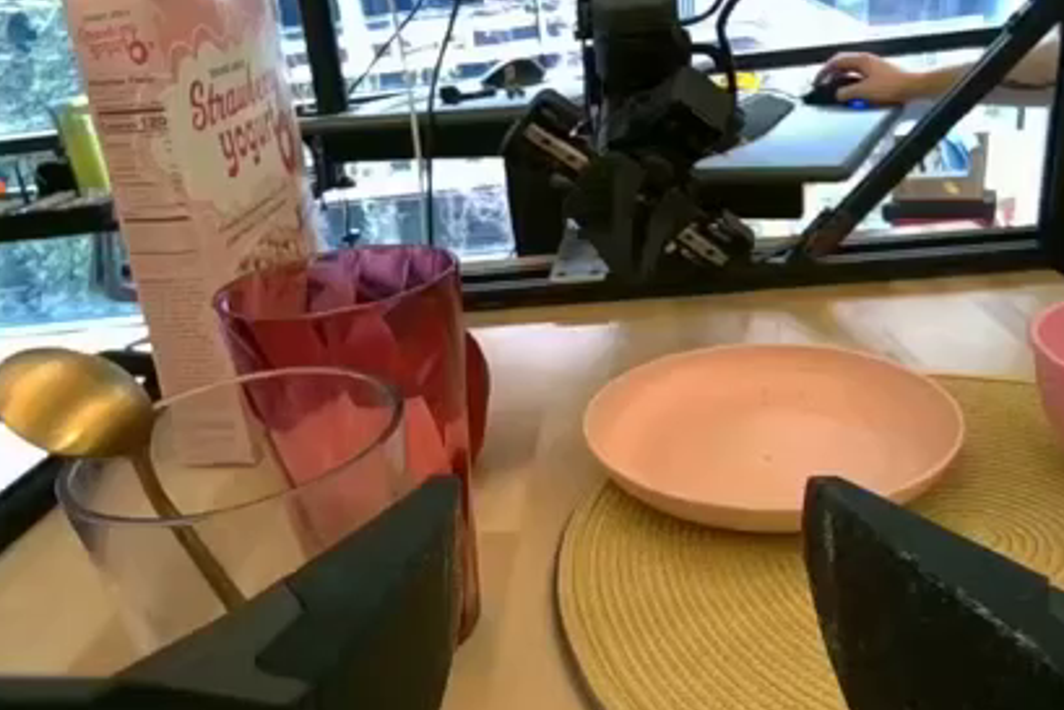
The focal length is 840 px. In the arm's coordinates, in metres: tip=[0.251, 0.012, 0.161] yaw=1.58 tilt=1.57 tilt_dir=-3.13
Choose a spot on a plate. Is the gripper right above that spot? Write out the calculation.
Plate: at (716, 427)
Going straight down, the gripper lands: below the picture
Error right in the picture ≈ 0.070 m
Error up in the picture ≈ 0.356 m
Picture right, in the arm's axes = (cos(yaw), sin(yaw)) = (cos(1.58), sin(1.58)) = (-0.009, 1.000)
Picture up, in the arm's axes = (-sin(yaw), cos(yaw)) = (-1.000, -0.009)
Move = error right · picture right + error up · picture up = 0.070 · (-0.009, 1.000) + 0.356 · (-1.000, -0.009) = (-0.357, 0.067) m
Goal = tip + move = (0.251, 0.012) + (-0.357, 0.067) = (-0.106, 0.079) m
Distance to move = √((-0.357)² + 0.067²) = 0.363 m
Lined up (within 0.02 m)? 0.363 ≥ 0.02, so no
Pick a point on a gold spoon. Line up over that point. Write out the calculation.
Gold spoon: at (68, 401)
Going straight down, the gripper lands: below the picture
Error right in the picture ≈ -0.140 m
Error up in the picture ≈ 0.106 m
Picture right, in the arm's axes = (cos(yaw), sin(yaw)) = (cos(1.58), sin(1.58)) = (-0.009, 1.000)
Picture up, in the arm's axes = (-sin(yaw), cos(yaw)) = (-1.000, -0.009)
Move = error right · picture right + error up · picture up = -0.140 · (-0.009, 1.000) + 0.106 · (-1.000, -0.009) = (-0.105, -0.141) m
Goal = tip + move = (0.251, 0.012) + (-0.105, -0.141) = (0.146, -0.129) m
Distance to move = √((-0.105)² + (-0.141)²) = 0.176 m
Lined up to begin with (within 0.02 m)? 0.176 ≥ 0.02, so no
